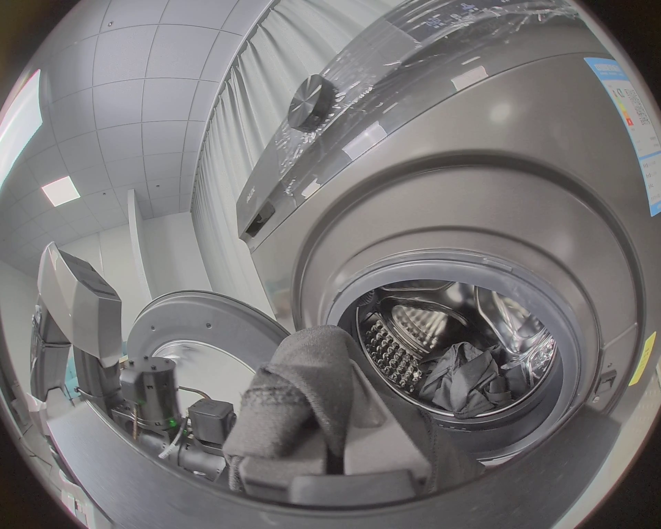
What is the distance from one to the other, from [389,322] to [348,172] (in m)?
0.496

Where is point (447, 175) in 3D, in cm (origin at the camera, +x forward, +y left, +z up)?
(10.2, -8.1, 6.1)

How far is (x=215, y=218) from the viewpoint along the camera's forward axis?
2.137 metres

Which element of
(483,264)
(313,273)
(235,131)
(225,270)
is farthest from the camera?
(225,270)

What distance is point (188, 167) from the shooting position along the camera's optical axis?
2254 mm

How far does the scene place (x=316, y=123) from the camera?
14.3 centimetres

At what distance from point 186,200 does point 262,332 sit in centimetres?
417.8

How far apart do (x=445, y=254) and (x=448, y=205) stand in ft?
0.120

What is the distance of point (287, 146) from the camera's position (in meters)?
0.191

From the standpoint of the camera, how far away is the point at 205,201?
2390mm

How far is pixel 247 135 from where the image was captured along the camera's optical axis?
1.190 meters

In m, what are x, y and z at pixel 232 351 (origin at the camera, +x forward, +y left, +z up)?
(0.258, 0.164, -0.148)

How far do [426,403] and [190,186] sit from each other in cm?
411.6

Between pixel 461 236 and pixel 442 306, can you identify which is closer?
pixel 461 236

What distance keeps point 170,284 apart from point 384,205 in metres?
4.077

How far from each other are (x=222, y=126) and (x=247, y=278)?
68.59 inches

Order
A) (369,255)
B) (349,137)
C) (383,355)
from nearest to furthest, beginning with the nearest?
(349,137)
(369,255)
(383,355)

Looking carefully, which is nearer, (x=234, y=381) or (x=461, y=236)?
(x=461, y=236)

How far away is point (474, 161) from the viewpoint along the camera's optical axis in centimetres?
8.5

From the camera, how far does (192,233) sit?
10.561 feet

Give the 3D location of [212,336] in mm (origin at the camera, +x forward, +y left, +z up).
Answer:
(255, 199, -122)

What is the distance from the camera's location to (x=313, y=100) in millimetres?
132

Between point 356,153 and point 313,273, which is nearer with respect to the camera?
point 356,153
